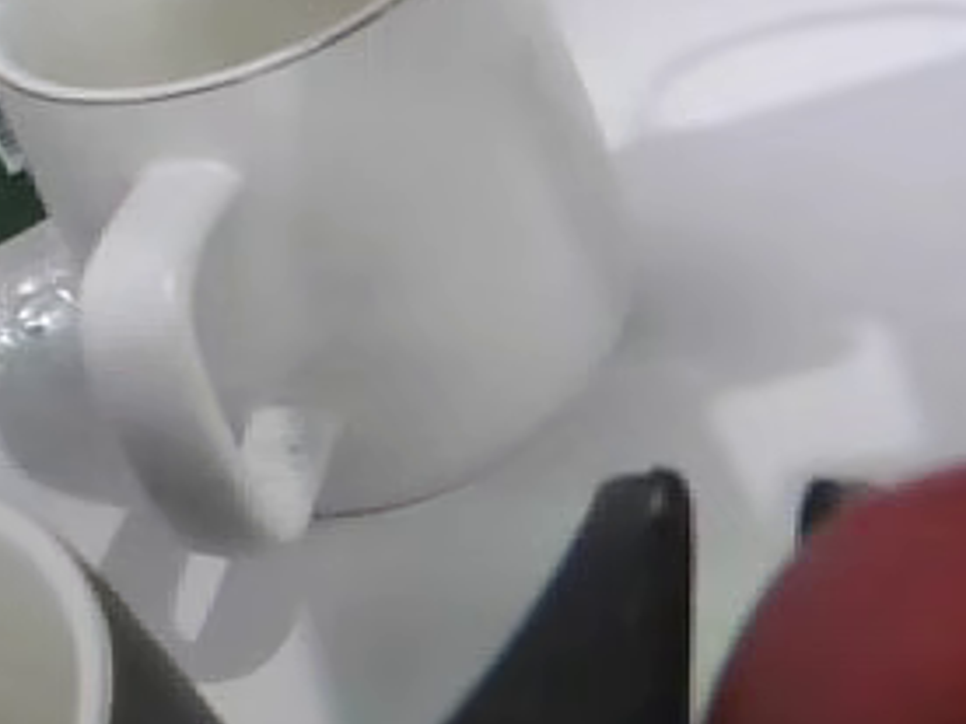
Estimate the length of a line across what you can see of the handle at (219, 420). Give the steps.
Physical span ~ 5.3 cm
Opposite edges: (130, 193), (269, 544)
Span in the image = sqrt((269 - 130)**2 + (544 - 193)**2) = 378 px
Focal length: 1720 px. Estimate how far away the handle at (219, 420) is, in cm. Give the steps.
Distance from the camera = focal length * physical span / span in the image = 1720 * 5.3 / 378 = 24.1 cm
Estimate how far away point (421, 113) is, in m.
0.252
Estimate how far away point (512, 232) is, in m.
0.269
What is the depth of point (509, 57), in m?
0.266
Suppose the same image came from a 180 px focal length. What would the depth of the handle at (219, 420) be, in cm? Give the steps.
Distance from the camera = focal length * physical span / span in the image = 180 * 5.3 / 378 = 2.5 cm
